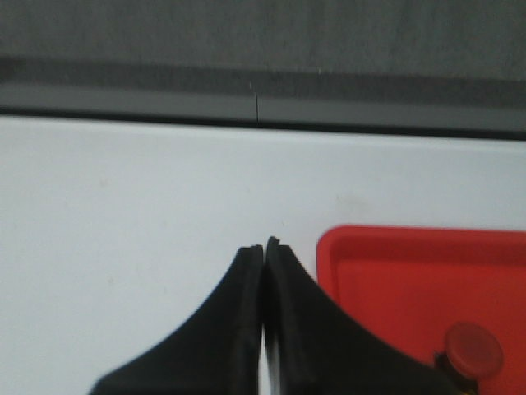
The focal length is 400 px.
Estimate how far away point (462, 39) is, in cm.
55.6
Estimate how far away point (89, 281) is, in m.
0.41
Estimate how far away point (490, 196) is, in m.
0.49
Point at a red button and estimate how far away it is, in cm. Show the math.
Position in the image: (473, 351)
Endpoints: (445, 350), (501, 350)
Size in the image = 501 − 445 = 56 px
True size ≈ 3.8 cm
Distance from the camera = focal length × true size ÷ size in the image = 400 × 3.8 ÷ 56 = 27.1 cm
